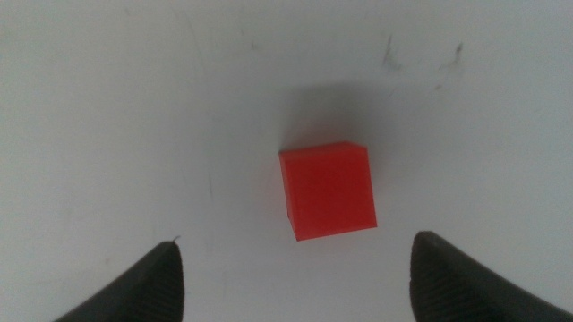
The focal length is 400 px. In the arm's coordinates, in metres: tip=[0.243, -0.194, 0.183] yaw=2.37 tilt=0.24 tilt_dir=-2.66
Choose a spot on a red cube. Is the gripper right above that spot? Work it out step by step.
Red cube: pixel (327, 190)
Where the gripper would land: (278, 172)
Offset right in the picture ~ 0.026 m
Offset up in the picture ~ -0.005 m
Picture right, in the arm's axes = (cos(yaw), sin(yaw)) = (cos(2.37), sin(2.37)) = (-0.717, 0.697)
Picture up, in the arm's axes = (-sin(yaw), cos(yaw)) = (-0.697, -0.717)
Move = offset right * picture right + offset up * picture up = 0.026 * (-0.717, 0.697) + (-0.005) * (-0.697, -0.717) = (-0.015, 0.022) m
Target = tip + move = (0.243, -0.194) + (-0.015, 0.022) = (0.228, -0.172) m
Length of the move = sqrt((-0.015)**2 + 0.022**2) = 0.027 m
Lined up (within 0.02 m)? 0.027 >= 0.02, so no
